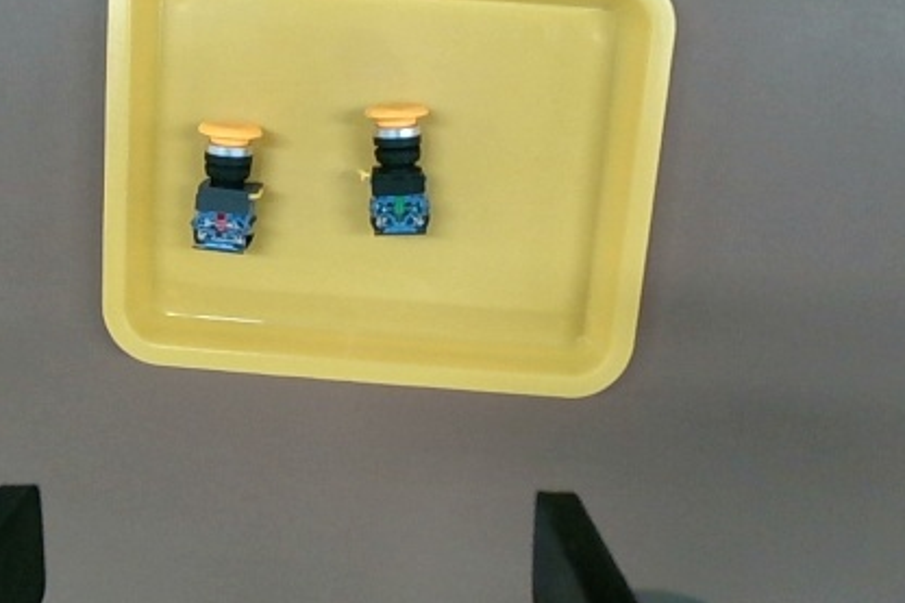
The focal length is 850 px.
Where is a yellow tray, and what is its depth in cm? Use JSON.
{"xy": [612, 181], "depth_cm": 52.5}
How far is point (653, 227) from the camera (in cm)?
53.6
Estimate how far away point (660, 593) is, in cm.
58.0
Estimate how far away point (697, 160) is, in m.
0.53
